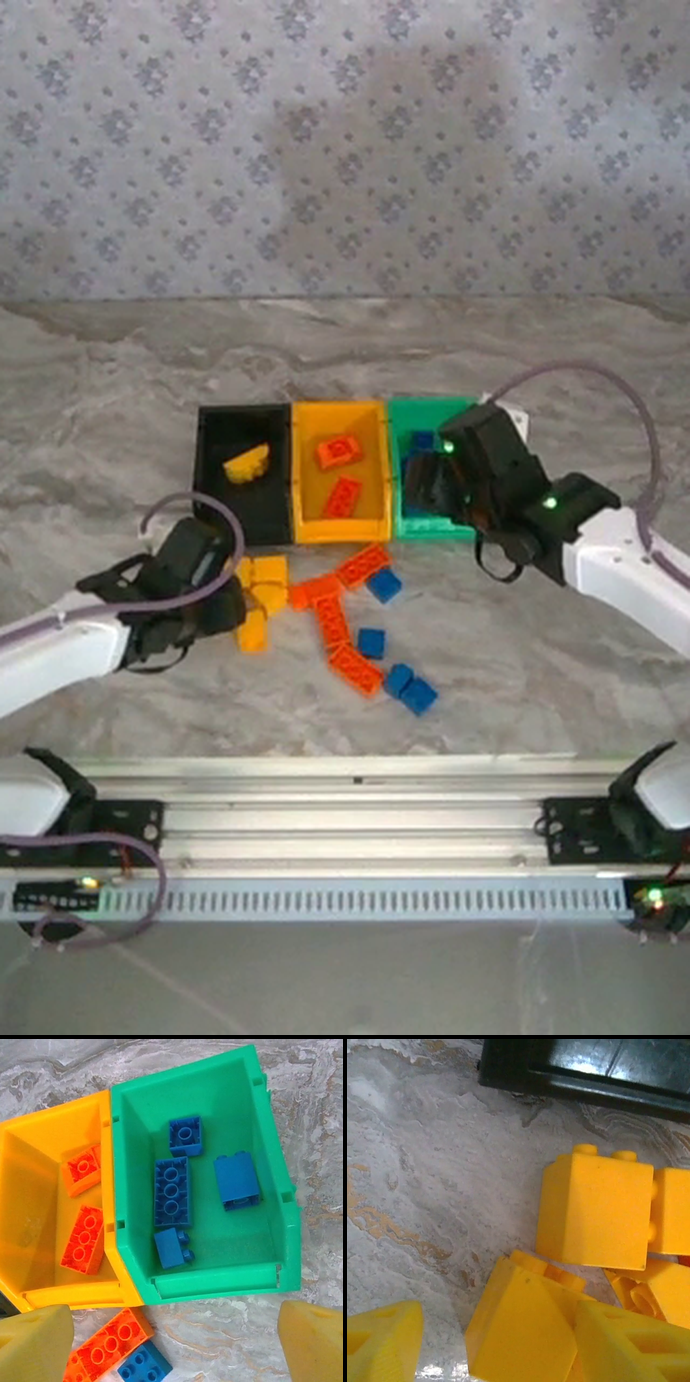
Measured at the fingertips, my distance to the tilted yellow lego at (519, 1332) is 0.9 cm.
